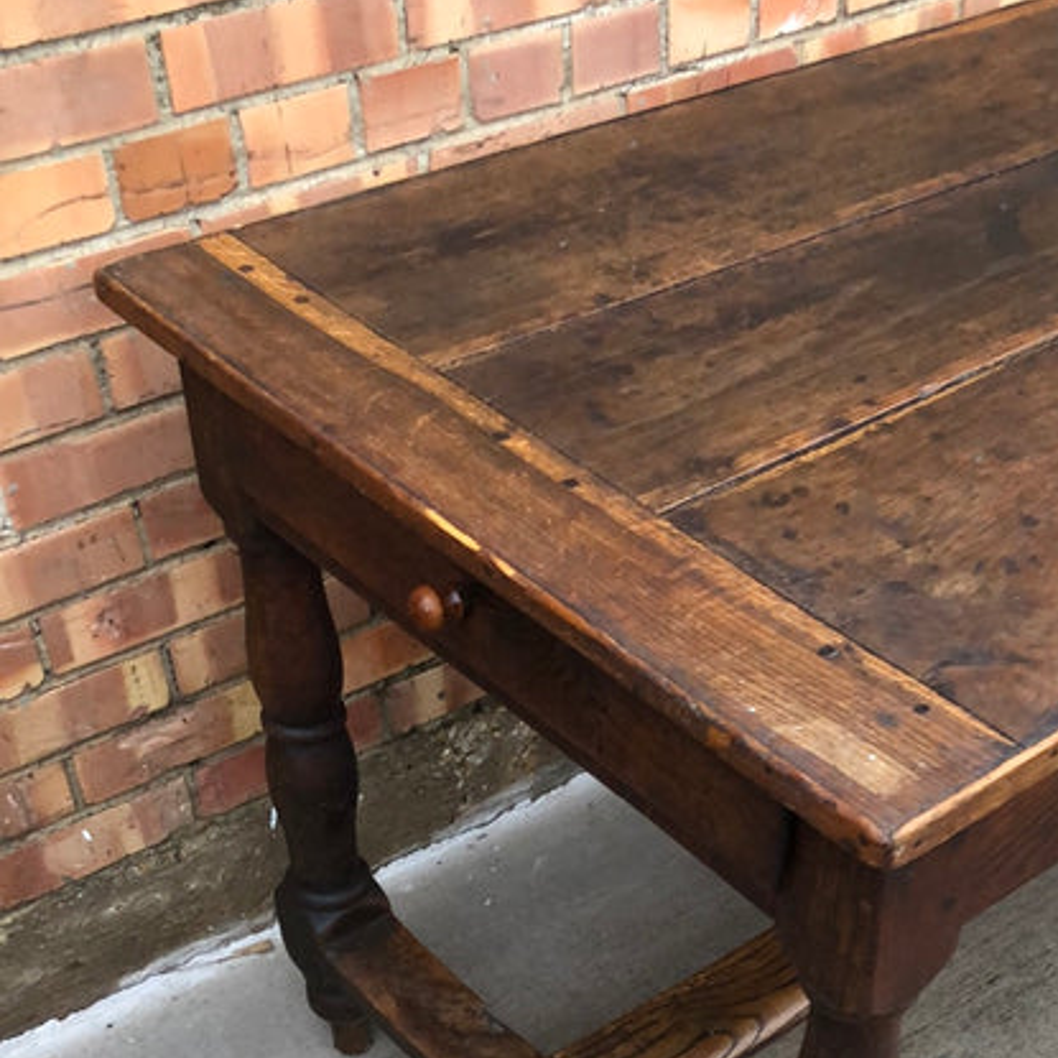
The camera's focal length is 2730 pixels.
Q1. Which one's nearer, the table apron at (x=495, y=646) or the red brick at (x=312, y=192)?
A1. The table apron

Q2. Can you estimate how far the red brick at (x=312, y=192) is from the wooden plank at (x=567, y=546)? Measure in cm. A rough figure will do.
A2. 72 cm

Q3. how far away is the spot at (x=480, y=65) from the camera in this shot
Measure in cm. A rough figure will do.
A3. 259 cm

